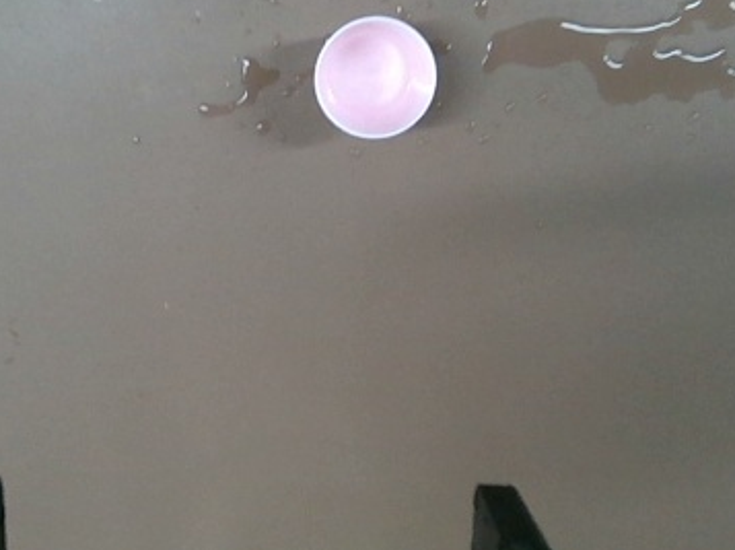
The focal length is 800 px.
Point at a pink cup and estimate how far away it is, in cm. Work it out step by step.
Position in the image: (377, 64)
Opposite edges: (375, 17), (375, 139)
Span in pixels = 139 - 17 = 122 px
Actual span ≈ 8.3 cm
Depth = focal length · actual span / span in pixels = 800 · 8.3 / 122 = 54.4 cm
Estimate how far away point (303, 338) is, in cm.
64.3
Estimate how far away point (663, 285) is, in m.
0.624
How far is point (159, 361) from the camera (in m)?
0.651
